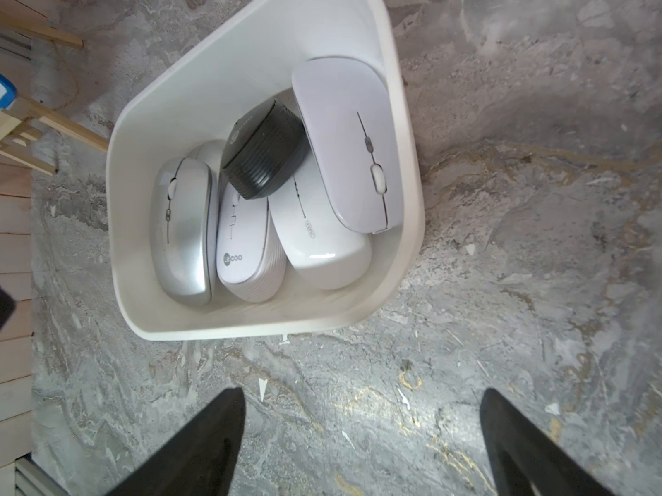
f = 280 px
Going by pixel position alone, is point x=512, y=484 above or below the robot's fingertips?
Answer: below
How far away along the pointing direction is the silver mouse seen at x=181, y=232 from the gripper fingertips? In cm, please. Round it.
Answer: ~14cm
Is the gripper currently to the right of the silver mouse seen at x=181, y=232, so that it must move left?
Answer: yes
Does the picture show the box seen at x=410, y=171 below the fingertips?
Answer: no
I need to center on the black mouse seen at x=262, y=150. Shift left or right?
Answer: left
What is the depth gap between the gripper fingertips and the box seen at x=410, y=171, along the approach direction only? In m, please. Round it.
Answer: ~0.05m
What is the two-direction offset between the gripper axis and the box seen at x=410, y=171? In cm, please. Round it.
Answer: right: 2cm and up: 6cm
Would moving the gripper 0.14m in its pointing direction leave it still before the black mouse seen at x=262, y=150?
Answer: no
